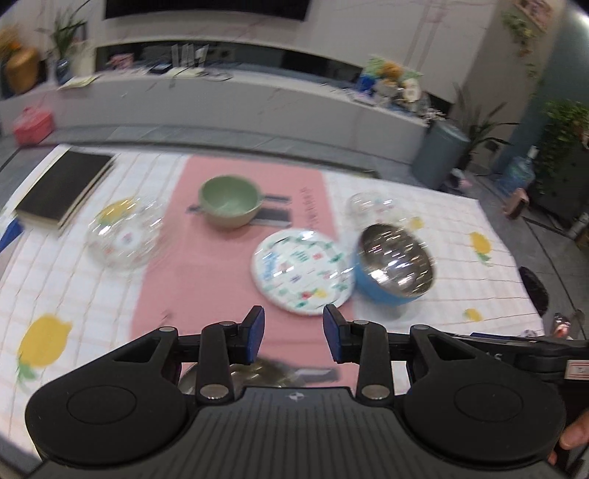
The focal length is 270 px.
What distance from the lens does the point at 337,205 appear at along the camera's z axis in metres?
0.52

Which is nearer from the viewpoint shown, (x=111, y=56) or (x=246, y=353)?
(x=246, y=353)

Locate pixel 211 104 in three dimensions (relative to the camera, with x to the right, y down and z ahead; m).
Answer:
(-0.454, -0.771, 1.299)

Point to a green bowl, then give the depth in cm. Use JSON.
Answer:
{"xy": [229, 200], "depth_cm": 43.0}

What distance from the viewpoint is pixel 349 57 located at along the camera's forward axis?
1.35 m

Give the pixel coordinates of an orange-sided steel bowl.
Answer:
(257, 371)

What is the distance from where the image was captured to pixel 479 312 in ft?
1.39

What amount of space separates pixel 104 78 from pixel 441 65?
2111mm

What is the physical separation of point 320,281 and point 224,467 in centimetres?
35.5

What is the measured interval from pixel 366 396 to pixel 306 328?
29.0cm

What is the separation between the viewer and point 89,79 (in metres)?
1.07

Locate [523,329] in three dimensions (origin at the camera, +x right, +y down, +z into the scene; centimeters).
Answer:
(48.8, 17.7, 41.4)

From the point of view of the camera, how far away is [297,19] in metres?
1.09

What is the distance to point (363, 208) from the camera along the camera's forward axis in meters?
0.52

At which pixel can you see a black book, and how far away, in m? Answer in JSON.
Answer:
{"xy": [64, 184], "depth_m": 0.365}

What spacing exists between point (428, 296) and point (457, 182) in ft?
4.88

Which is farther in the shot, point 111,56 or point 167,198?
point 111,56

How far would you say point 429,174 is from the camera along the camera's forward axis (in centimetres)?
149.1

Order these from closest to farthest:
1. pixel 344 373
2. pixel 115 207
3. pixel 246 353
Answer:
pixel 246 353 → pixel 344 373 → pixel 115 207

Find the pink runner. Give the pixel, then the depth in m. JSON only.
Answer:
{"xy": [206, 272], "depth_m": 0.360}

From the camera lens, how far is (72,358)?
0.748 feet
